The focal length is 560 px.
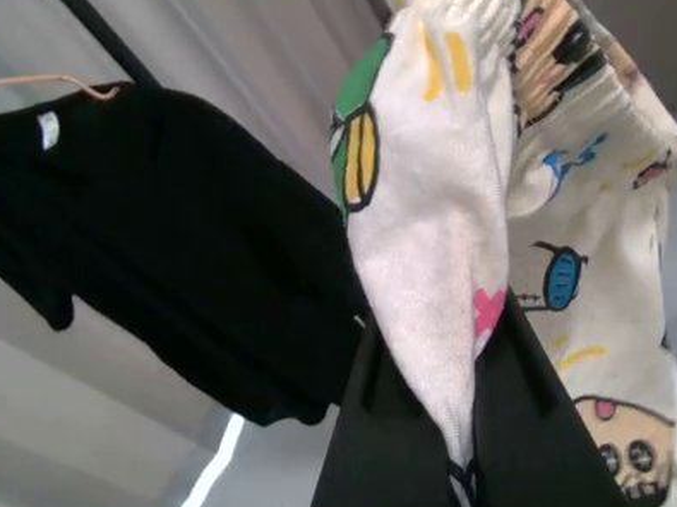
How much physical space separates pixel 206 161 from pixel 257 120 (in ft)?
3.270

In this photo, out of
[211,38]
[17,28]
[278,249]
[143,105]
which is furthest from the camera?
[211,38]

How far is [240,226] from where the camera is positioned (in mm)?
622

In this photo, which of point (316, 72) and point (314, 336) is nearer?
point (314, 336)

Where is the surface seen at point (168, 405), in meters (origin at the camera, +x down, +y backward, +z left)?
(0.386, -1.448, 0.426)

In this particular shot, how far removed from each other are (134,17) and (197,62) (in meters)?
0.171

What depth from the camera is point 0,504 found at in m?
1.120

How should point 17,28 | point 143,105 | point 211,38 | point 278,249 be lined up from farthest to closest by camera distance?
point 211,38, point 17,28, point 278,249, point 143,105

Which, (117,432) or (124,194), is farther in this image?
(117,432)

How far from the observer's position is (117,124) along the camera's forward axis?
0.539 m

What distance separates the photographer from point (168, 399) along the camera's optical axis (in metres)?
1.447

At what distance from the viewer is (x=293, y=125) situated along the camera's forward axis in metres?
1.635

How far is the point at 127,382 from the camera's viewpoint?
1358mm

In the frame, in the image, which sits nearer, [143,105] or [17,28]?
[143,105]

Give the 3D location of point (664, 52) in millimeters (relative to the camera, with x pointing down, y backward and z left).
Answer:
(-521, -1367, -840)

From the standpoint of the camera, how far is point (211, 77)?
140.0cm

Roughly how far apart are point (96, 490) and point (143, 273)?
2.845ft

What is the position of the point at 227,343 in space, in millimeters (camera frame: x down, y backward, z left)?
(124, -782, 151)

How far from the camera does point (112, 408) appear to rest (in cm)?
132.9

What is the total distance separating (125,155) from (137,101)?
0.195ft

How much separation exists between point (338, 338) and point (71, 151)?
39.6 cm

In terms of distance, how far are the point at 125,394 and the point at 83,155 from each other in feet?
3.070

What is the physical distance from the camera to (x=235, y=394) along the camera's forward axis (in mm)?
866
